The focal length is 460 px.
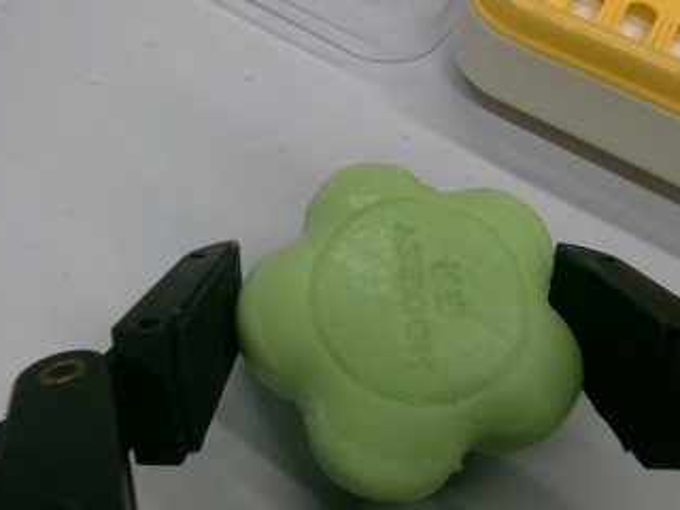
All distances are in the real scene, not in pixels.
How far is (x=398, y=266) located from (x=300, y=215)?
5.8 centimetres

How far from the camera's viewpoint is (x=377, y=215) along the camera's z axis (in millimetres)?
76

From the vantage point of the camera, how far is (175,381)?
0.215 ft

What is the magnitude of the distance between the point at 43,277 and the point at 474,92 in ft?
0.440

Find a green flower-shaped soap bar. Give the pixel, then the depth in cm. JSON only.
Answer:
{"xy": [415, 341], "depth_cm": 7.0}

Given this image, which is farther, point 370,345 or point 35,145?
point 35,145

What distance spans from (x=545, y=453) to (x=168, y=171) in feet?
0.395

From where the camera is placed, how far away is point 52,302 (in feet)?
0.378

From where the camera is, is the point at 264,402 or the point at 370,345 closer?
the point at 370,345

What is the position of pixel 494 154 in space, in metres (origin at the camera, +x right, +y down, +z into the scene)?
(0.046, -0.030, 0.137)

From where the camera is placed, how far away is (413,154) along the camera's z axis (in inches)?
5.36

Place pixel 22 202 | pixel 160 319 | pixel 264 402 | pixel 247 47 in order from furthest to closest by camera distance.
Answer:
1. pixel 247 47
2. pixel 22 202
3. pixel 264 402
4. pixel 160 319

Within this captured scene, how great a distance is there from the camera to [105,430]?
53mm

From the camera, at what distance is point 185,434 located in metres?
0.068

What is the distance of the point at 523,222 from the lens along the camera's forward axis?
8.0 cm

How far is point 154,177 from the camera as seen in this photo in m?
0.131

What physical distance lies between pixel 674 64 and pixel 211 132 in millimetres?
120

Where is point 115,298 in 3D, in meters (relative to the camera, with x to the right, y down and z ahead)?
(-0.056, 0.011, 0.116)
